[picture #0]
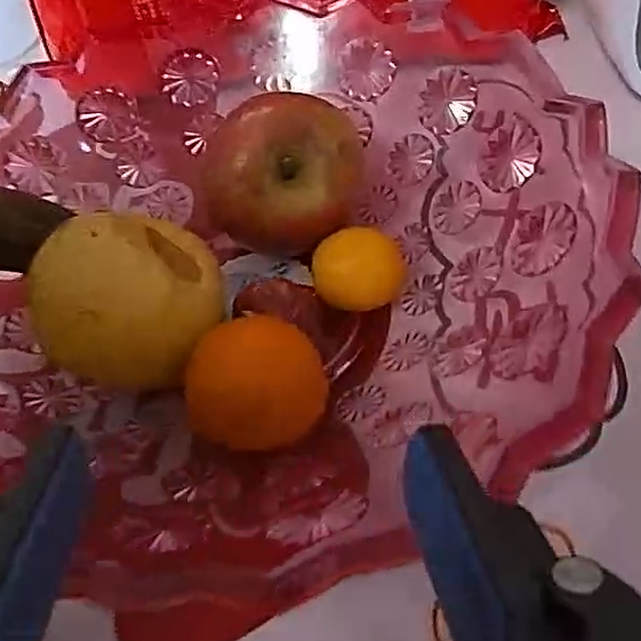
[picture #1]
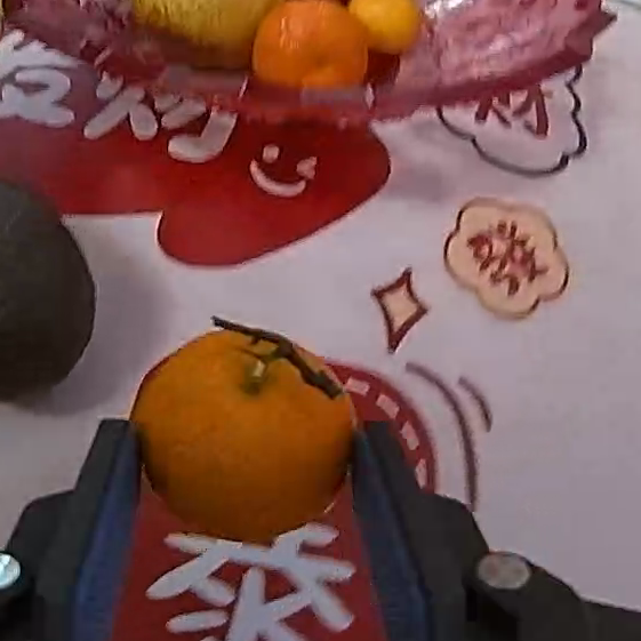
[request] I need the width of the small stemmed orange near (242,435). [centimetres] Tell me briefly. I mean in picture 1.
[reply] Roughly 3.6 centimetres.
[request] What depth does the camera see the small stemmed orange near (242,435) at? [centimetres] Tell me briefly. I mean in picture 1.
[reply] About 10.8 centimetres from the camera.
